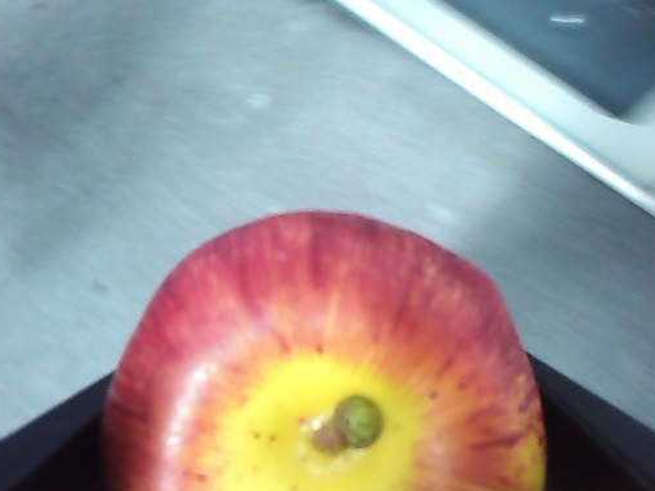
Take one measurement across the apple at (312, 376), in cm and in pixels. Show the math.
Real span ≈ 6.1 cm
Edge pixels: (115, 376), (533, 376)
Span in pixels = 533 - 115 = 418 px
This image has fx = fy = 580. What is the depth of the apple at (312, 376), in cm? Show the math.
Distance = focal length · real span / span in pixels = 580 · 6.1 / 418 = 8.5 cm
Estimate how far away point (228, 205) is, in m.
0.322
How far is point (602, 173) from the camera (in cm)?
28.7
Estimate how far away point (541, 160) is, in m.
0.317
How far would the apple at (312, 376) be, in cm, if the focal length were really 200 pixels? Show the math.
Distance = focal length · real span / span in pixels = 200 · 6.1 / 418 = 2.9 cm
